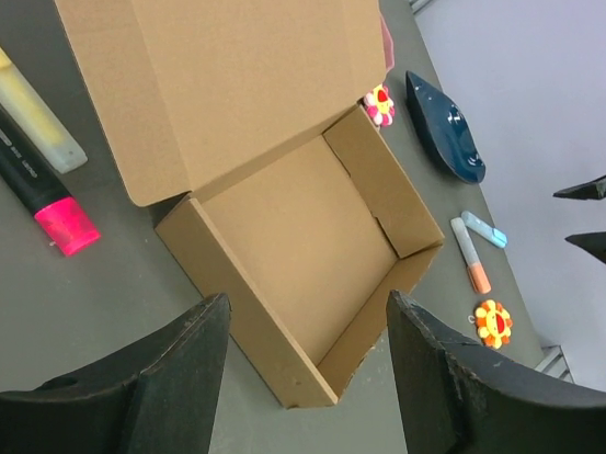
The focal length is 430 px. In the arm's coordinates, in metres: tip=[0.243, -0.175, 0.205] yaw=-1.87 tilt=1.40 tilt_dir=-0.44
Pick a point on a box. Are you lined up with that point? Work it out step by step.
Box: at (226, 87)
Spot straight below the gripper: (121, 377)
Gap right in the image ≈ 0.003 m
Gap up in the image ≈ 0.187 m
Image right, in the arm's axes = (cos(yaw), sin(yaw)) = (cos(-1.87), sin(-1.87)) = (-0.295, -0.956)
Image up, in the arm's axes = (-sin(yaw), cos(yaw)) = (0.956, -0.295)
Move = gap right × image right + gap up × image up = 0.003 × (-0.295, -0.956) + 0.187 × (0.956, -0.295) = (0.178, -0.058) m
Goal = tip + move = (0.243, -0.175) + (0.178, -0.058) = (0.421, -0.233) m
Length of the move = √(0.178² + (-0.058)²) = 0.187 m
Lined up (within 0.02 m)? 0.187 ≥ 0.02, so no
